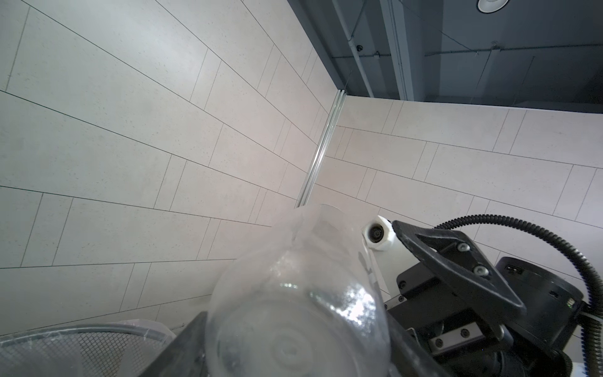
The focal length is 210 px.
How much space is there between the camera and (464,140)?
703 mm

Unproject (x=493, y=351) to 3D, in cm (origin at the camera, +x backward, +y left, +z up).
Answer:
(-15.4, -14.8, -10.5)

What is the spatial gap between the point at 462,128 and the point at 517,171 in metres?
0.192

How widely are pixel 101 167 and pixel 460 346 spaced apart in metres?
0.580

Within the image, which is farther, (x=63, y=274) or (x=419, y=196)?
(x=419, y=196)

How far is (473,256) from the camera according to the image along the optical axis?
6.38 inches

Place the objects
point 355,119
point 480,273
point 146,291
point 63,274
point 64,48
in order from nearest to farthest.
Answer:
point 480,273 < point 64,48 < point 63,274 < point 146,291 < point 355,119

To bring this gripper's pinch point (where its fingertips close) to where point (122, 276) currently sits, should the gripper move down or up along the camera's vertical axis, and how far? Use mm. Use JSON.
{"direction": "down", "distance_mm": 121}

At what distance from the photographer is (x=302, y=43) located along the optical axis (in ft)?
2.284

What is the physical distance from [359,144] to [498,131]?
1.407 ft

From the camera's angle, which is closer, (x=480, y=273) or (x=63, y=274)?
(x=480, y=273)

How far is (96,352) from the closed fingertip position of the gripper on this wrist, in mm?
263

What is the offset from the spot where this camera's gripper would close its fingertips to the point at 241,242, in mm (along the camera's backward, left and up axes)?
(-646, 183, -96)

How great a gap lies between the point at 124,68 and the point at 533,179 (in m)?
1.047

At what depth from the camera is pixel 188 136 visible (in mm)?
511

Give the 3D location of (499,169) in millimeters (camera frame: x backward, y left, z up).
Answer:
(-648, -639, 82)

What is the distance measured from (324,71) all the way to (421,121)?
0.403 m

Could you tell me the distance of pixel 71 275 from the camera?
0.420 m

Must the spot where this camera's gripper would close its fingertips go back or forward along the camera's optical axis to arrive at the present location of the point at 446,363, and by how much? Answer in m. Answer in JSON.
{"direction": "forward", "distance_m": 0.072}

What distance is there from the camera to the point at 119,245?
468mm

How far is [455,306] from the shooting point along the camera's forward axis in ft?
0.542

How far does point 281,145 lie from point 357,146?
0.333m

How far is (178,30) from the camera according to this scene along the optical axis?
436mm

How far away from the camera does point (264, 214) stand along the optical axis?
79.1 cm

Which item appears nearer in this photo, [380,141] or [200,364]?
[200,364]

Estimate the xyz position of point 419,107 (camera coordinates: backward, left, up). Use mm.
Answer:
(-784, -471, 314)

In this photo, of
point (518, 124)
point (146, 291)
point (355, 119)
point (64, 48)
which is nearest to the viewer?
point (64, 48)
